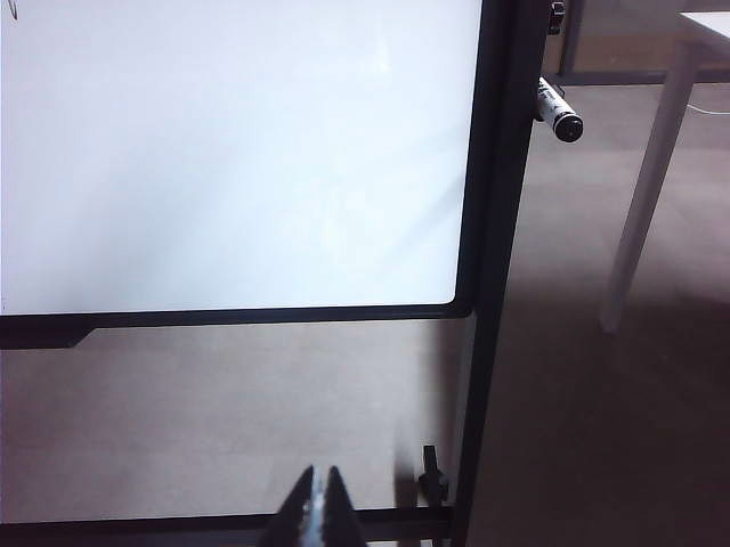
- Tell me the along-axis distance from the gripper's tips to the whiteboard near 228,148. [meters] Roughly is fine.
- Still 0.29 m.
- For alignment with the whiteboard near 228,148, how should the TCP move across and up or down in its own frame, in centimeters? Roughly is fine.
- Move the gripper 10 cm to the left and 3 cm down.
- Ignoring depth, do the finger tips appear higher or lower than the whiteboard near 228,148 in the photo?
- In the photo, the finger tips appear lower than the whiteboard near 228,148.
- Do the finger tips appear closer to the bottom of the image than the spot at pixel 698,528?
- No.
